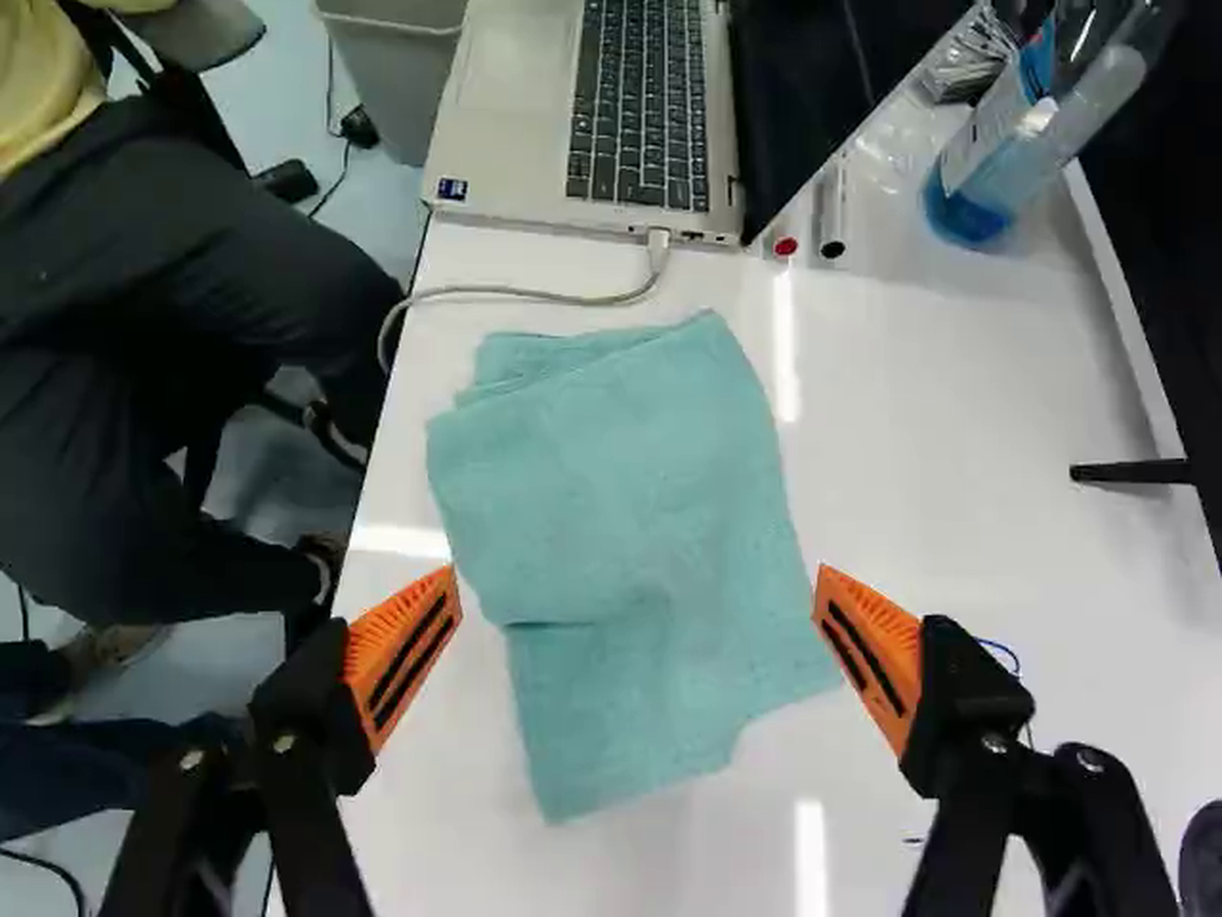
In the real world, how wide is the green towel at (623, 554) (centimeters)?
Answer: Just about 17.3 centimeters.
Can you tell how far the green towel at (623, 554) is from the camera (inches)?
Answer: It's about 8.6 inches away.
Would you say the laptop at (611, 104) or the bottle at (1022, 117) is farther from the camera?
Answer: The laptop is further away.
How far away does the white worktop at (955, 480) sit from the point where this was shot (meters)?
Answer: Close to 0.294 meters.
